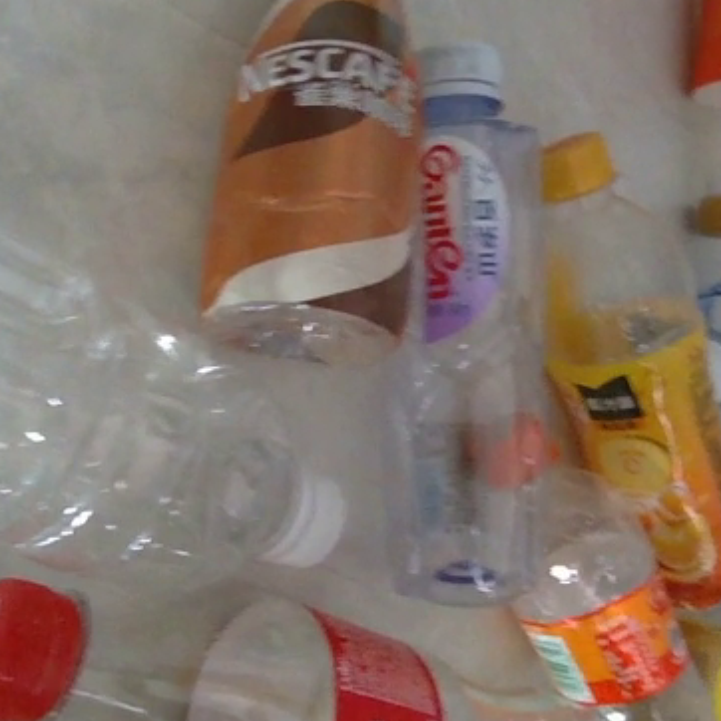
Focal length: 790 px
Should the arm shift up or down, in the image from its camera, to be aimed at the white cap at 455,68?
Up.
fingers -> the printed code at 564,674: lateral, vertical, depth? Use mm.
Right by 96 millimetres, then down by 165 millimetres, then forward by 155 millimetres.
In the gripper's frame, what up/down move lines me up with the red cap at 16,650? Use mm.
Down by 52 millimetres.
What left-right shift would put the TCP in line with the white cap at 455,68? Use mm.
Right by 44 millimetres.
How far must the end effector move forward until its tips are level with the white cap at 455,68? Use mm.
Around 201 millimetres.
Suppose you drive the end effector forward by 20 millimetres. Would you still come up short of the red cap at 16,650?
Yes.
